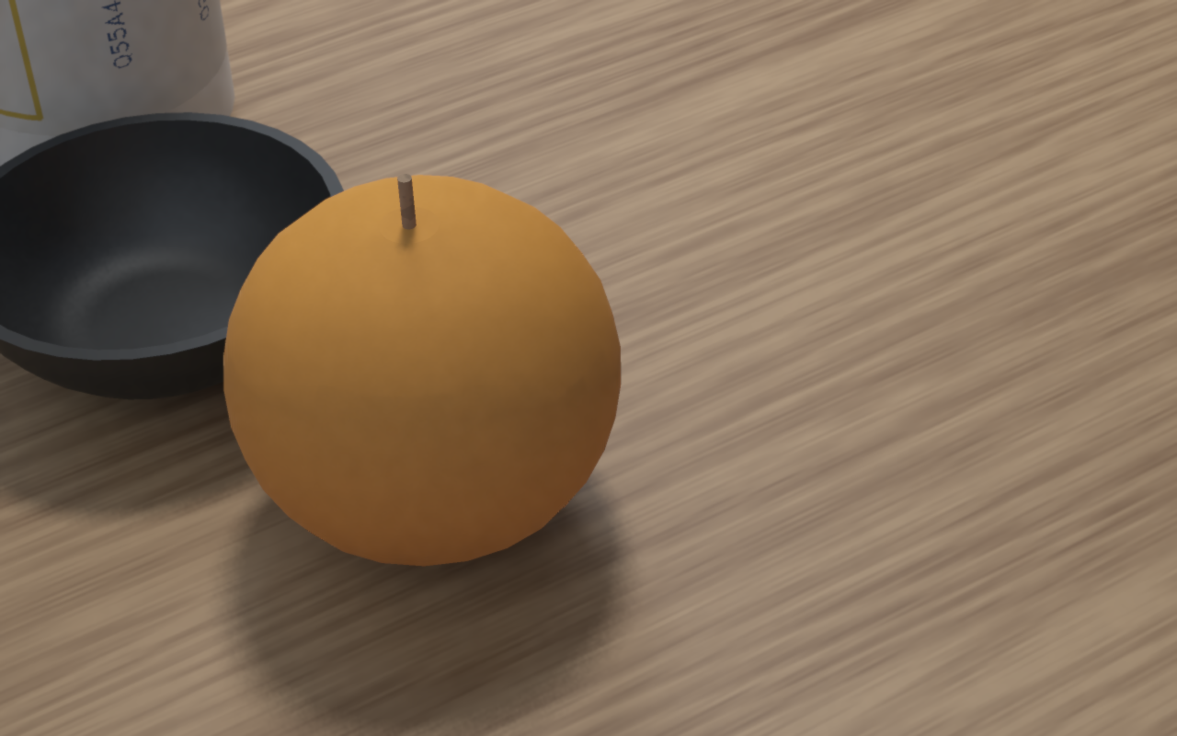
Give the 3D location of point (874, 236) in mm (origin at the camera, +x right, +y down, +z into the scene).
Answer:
(65, -30, 463)

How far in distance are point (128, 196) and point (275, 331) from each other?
11.8 centimetres

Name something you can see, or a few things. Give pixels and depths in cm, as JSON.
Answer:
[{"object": "bowl", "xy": [142, 246], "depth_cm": 45.6}]

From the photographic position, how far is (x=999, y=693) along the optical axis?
0.363m

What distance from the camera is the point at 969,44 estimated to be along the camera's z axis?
52.1 cm

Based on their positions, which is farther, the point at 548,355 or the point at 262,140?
the point at 262,140

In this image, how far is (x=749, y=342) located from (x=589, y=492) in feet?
0.184

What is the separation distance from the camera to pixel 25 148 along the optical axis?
1.568 feet

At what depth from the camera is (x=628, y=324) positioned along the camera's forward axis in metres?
0.442

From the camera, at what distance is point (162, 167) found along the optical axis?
457 millimetres

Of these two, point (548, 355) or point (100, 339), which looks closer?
point (548, 355)

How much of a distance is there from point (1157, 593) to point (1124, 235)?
4.30 inches

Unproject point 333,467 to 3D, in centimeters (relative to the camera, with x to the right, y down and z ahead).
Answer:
(-4.4, 1.7, 35.1)

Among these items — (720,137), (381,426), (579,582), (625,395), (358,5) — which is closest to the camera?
(381,426)

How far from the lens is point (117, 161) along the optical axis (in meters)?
0.454

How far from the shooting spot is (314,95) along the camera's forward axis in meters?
0.511

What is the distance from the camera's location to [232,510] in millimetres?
402

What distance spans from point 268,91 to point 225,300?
0.286ft
